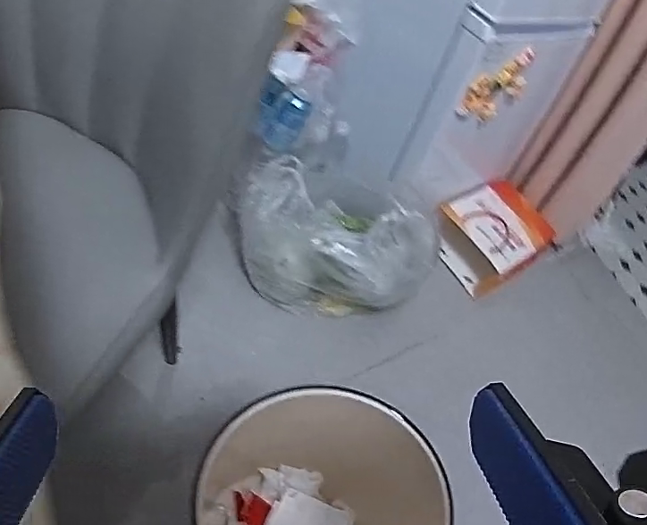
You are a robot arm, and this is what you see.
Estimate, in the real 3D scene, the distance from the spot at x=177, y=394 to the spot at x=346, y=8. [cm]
80.3 centimeters
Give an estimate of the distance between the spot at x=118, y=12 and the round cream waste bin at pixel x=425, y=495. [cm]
58.6 centimeters
